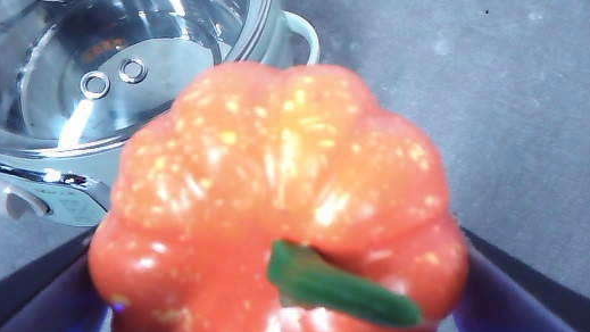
<question>Along the approach direction, how far must the gripper still advance to reach the pot at (32, 189)?</question>
<answer>16.4 centimeters in the pointing direction.</answer>
<question>From the wrist camera view, is the pot at (32, 189) on the gripper's left side? Answer yes or no.</question>
<answer>yes</answer>
<question>Find the gripper-frame vertical offset from the pointing axis to the orange pumpkin at (282, 169).</question>
<answer>The orange pumpkin at (282, 169) is 3.2 centimeters up.</answer>
